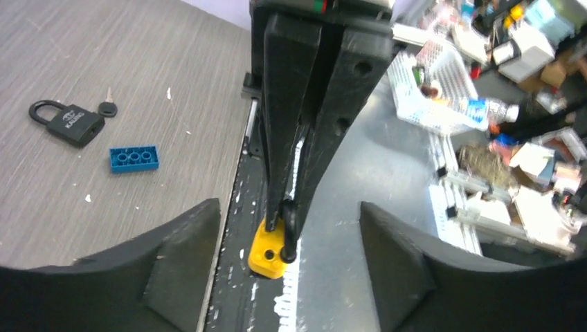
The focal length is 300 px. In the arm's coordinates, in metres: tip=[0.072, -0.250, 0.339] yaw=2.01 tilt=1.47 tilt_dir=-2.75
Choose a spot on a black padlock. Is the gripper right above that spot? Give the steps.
Black padlock: pixel (66, 123)
Going straight down, the gripper lands at: (265, 228)
Offset right in the picture ≈ -0.225 m
Offset up in the picture ≈ 0.220 m
Picture right, in the arm's axes = (cos(yaw), sin(yaw)) = (cos(2.01), sin(2.01)) = (-0.425, 0.905)
Picture up, in the arm's axes = (-sin(yaw), cos(yaw)) = (-0.905, -0.425)
Move = offset right × picture right + offset up × picture up = -0.225 × (-0.425, 0.905) + 0.220 × (-0.905, -0.425) = (-0.103, -0.297) m
Goal = tip + move = (0.072, -0.250) + (-0.103, -0.297) = (-0.031, -0.547) m
Distance to move = √((-0.103)² + (-0.297)²) = 0.314 m
Lined up (within 0.02 m)? 0.314 ≥ 0.02, so no
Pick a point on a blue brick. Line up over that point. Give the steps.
Blue brick: pixel (133, 157)
Going straight down, the gripper lands at: (265, 228)
Offset right in the picture ≈ -0.132 m
Offset up in the picture ≈ 0.195 m
Picture right, in the arm's axes = (cos(yaw), sin(yaw)) = (cos(2.01), sin(2.01)) = (-0.425, 0.905)
Picture up, in the arm's axes = (-sin(yaw), cos(yaw)) = (-0.905, -0.425)
Move = offset right × picture right + offset up × picture up = -0.132 × (-0.425, 0.905) + 0.195 × (-0.905, -0.425) = (-0.120, -0.202) m
Goal = tip + move = (0.072, -0.250) + (-0.120, -0.202) = (-0.048, -0.452) m
Distance to move = √((-0.120)² + (-0.202)²) = 0.235 m
Lined up to begin with (within 0.02 m)? 0.235 ≥ 0.02, so no
